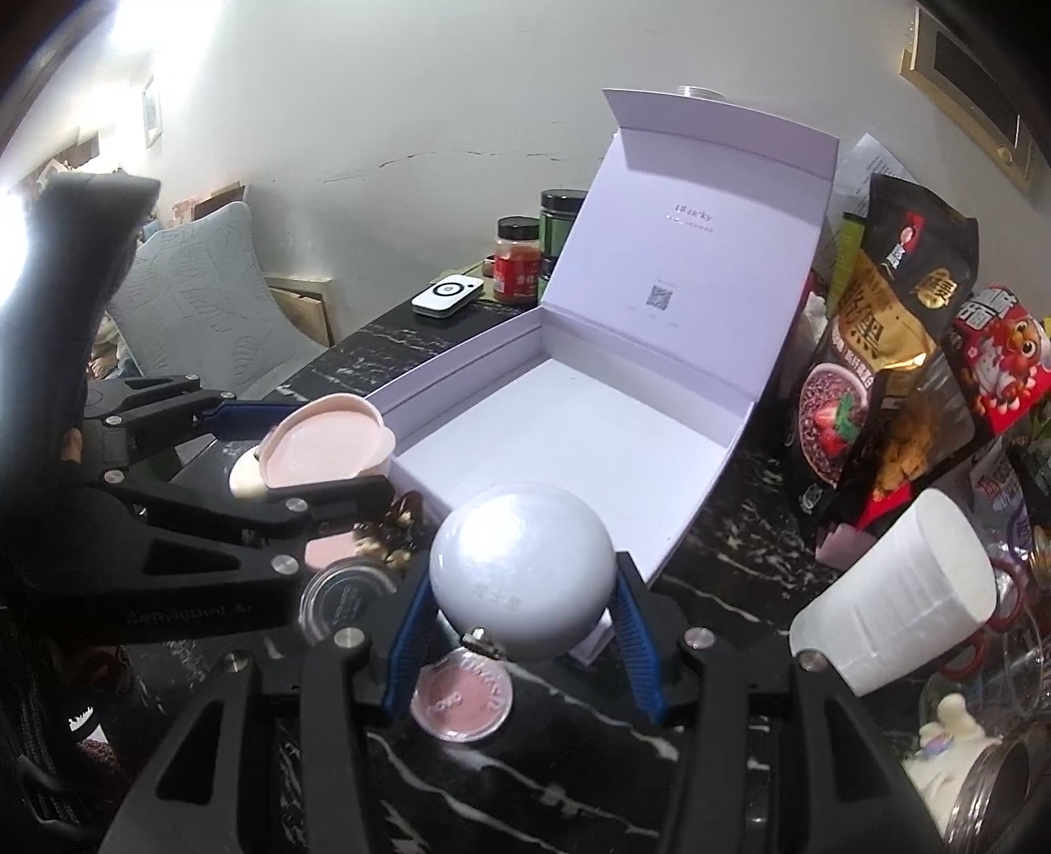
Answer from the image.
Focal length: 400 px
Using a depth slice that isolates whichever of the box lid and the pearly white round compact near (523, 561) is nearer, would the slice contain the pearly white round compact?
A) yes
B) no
A)
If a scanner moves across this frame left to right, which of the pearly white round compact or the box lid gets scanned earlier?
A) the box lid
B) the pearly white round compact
B)
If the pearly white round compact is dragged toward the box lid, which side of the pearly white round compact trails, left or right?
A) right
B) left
B)
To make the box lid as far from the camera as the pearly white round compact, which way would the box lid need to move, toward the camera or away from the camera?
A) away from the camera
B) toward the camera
B)
